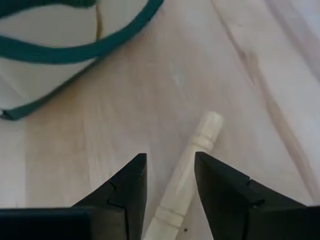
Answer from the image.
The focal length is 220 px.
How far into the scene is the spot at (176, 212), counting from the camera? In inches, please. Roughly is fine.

5 inches

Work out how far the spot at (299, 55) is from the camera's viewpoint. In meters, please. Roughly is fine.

0.18 meters

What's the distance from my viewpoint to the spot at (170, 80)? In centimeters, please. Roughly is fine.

18 centimeters

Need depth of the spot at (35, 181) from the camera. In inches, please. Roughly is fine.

6 inches

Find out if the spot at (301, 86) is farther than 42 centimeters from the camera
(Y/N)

N

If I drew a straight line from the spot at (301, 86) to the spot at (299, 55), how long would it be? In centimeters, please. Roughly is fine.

3 centimeters

